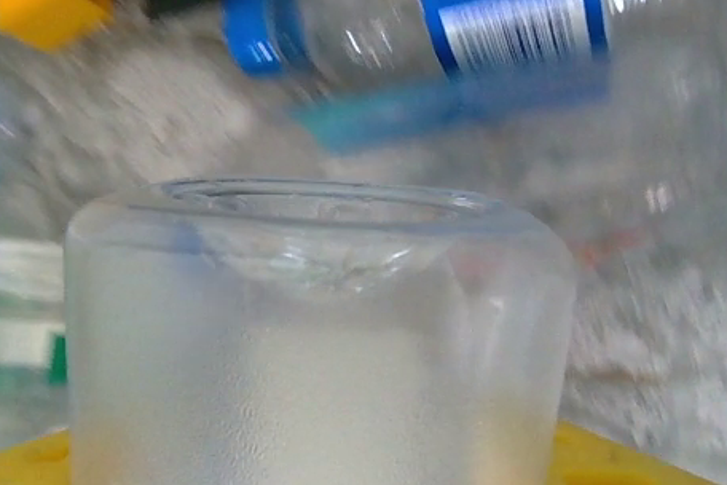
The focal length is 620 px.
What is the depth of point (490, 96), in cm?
16.1
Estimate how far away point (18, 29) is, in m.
0.263
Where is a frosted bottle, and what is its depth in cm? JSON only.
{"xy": [319, 370], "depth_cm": 5.7}
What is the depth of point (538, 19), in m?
0.152
